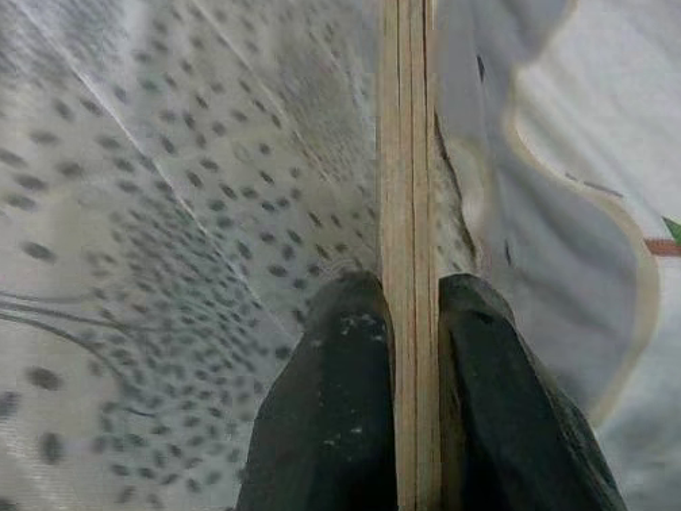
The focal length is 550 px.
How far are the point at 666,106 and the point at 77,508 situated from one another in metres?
0.317

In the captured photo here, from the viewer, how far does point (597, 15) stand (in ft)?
1.069

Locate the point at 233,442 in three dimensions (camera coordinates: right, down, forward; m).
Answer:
(-0.033, 0.058, 0.171)

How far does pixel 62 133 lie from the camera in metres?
0.188

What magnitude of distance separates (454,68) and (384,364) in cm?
36.5

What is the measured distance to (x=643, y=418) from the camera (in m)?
0.224

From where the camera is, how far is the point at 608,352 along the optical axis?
0.241 m

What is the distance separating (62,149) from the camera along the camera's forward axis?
186mm

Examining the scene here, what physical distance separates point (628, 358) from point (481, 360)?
7.93 inches

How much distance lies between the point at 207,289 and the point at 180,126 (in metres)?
0.072

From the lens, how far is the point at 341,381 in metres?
0.064

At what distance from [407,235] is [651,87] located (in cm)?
27.9

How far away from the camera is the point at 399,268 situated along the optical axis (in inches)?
3.30

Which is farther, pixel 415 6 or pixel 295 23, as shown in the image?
pixel 295 23

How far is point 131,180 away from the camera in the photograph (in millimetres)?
196

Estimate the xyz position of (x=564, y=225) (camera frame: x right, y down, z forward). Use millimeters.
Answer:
(117, -16, 283)

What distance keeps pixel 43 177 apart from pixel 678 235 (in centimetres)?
25.7

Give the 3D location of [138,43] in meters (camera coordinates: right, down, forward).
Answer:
(-0.083, -0.087, 0.231)

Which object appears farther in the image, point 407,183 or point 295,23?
point 295,23

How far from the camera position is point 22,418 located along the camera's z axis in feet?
0.462

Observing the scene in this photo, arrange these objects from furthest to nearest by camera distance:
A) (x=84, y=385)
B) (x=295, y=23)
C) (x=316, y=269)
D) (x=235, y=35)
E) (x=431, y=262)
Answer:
(x=295, y=23) → (x=235, y=35) → (x=316, y=269) → (x=84, y=385) → (x=431, y=262)

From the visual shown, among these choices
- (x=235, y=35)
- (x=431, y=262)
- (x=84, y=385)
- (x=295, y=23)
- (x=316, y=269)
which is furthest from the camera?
(x=295, y=23)

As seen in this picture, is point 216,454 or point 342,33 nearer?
point 216,454
